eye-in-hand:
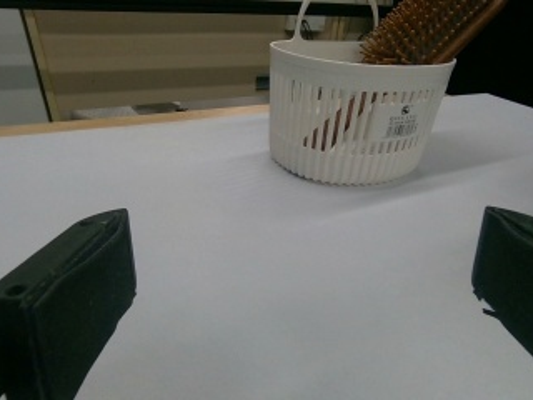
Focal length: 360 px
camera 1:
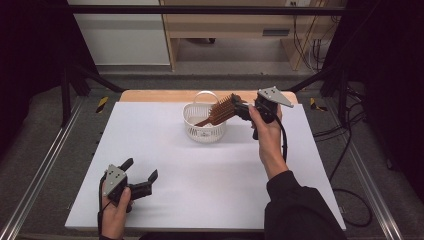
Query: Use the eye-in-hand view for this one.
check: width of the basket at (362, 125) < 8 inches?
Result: Yes
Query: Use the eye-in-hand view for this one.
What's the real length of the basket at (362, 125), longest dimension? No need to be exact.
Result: 6 inches
